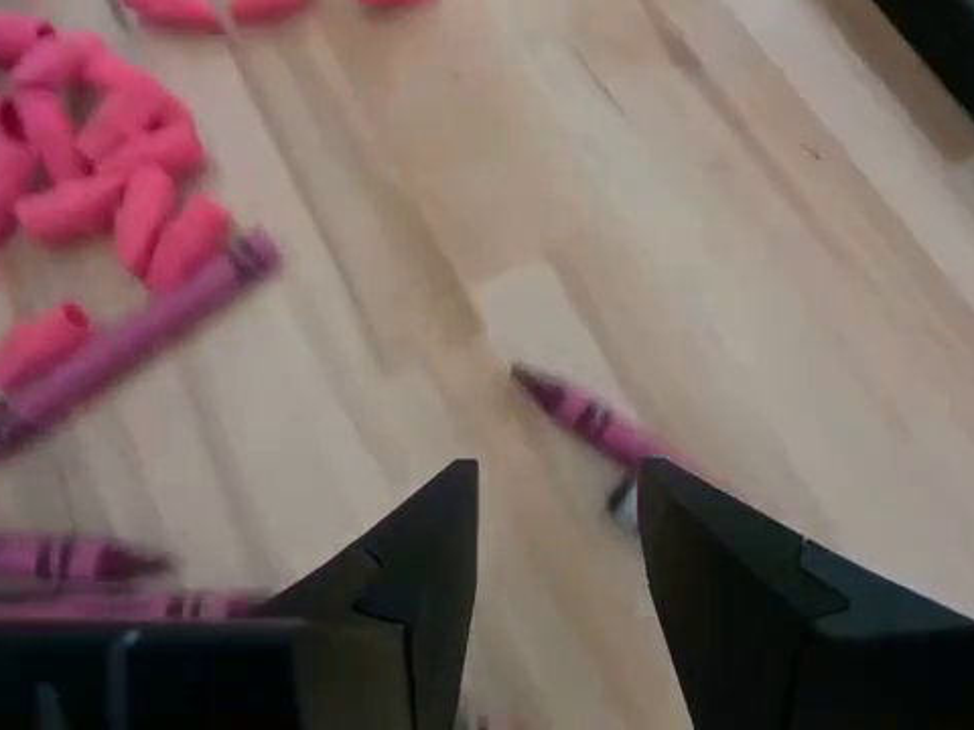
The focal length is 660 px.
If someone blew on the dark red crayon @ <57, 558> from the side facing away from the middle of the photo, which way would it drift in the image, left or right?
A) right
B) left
A) right

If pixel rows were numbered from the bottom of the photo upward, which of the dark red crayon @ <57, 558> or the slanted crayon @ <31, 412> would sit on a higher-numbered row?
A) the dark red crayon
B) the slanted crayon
B) the slanted crayon

